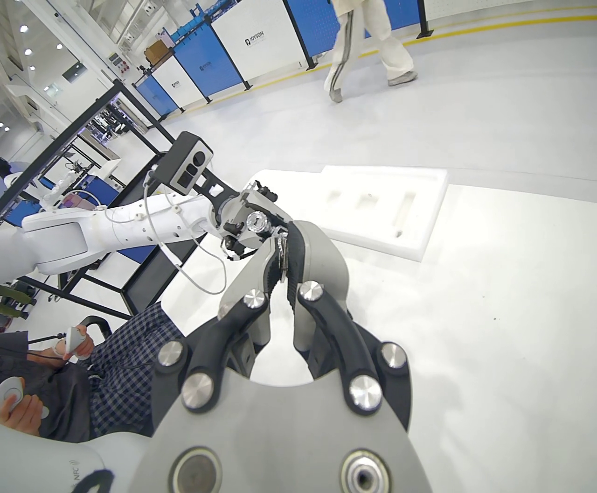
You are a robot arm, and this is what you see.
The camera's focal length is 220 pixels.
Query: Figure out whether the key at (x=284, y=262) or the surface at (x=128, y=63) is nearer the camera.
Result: The key at (x=284, y=262), I think.
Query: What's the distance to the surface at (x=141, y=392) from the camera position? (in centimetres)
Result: 61.6cm.
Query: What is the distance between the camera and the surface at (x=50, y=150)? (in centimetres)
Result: I'd say 70.2cm.
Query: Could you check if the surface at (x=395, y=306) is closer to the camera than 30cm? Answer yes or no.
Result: No
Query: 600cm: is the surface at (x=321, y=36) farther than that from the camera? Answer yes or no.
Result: No
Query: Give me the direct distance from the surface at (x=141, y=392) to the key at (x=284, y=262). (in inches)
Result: Just about 31.2in.
